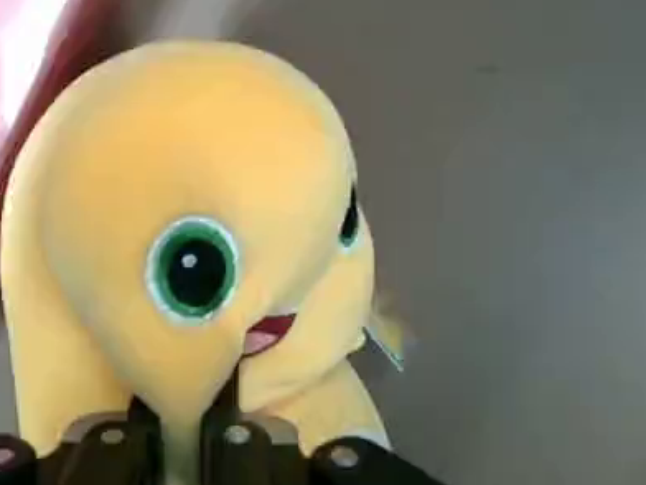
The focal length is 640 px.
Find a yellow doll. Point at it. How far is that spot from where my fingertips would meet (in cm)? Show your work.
Where the fingertips would meet: at (194, 385), depth ≈ 15.6 cm
Yellow doll: at (187, 238), depth ≈ 13.8 cm
Forward = object depth − fingertip depth = 13.8 − 15.6 = -1.8 cm
Right of the fingertips ≈ -0.1 cm
Down from the fingertips ≈ -3.8 cm
Straight-line distance = √(forward² + right² + down²) = √((-1.8)² + (-0.1)² + (-3.8)²) = 4.2 cm
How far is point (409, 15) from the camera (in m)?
0.308
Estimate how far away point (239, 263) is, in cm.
13.8
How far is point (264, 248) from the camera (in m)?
0.140
